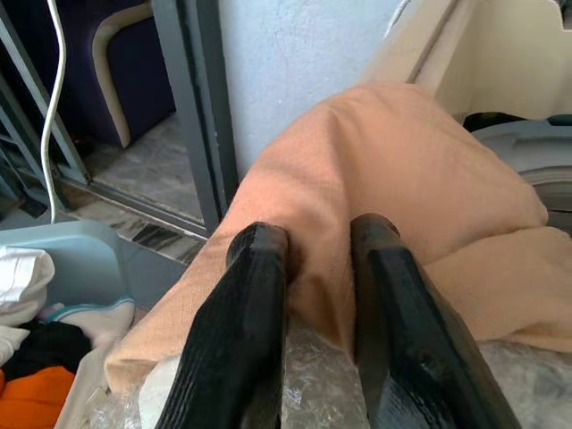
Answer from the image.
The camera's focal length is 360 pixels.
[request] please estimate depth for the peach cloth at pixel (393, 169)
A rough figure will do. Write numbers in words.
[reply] Five inches
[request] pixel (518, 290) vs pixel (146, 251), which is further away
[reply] Pixel (146, 251)
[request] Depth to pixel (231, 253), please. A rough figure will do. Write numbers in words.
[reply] Three inches
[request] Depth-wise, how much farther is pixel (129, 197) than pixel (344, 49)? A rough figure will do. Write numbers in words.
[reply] Thirty inches
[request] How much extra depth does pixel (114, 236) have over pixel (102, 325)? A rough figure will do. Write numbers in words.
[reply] Three inches
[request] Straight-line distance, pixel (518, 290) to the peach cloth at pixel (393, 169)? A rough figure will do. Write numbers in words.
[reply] Two inches
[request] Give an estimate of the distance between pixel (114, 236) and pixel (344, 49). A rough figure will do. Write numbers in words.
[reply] Sixteen inches
